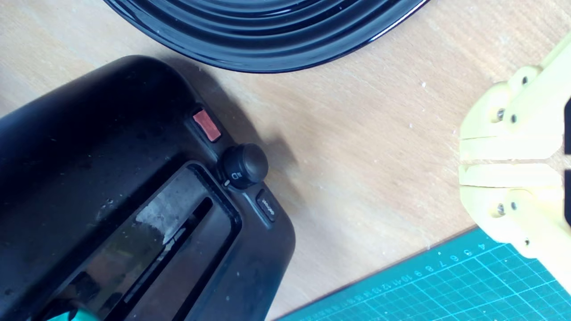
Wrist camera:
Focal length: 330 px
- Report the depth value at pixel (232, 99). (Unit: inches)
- Maybe 12.7 in.
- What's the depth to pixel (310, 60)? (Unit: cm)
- Roughly 24.6 cm.
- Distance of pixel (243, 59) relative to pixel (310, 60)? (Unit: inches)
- My estimate is 2.1 in.
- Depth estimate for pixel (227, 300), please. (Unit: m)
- Looks like 0.245 m.
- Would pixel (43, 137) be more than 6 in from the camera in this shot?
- yes
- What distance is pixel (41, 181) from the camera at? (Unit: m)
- 0.176 m, roughly.
